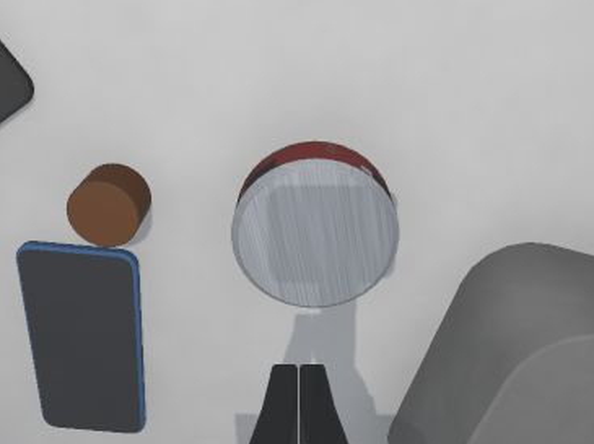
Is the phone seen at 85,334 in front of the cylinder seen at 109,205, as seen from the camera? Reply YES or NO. NO
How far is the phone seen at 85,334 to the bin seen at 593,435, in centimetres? About 34.3 cm
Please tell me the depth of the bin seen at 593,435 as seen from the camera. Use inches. About 15.0 in
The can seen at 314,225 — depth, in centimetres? About 27.7 cm
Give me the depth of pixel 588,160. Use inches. About 11.7 in
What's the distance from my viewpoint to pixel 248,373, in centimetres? About 36.4 cm
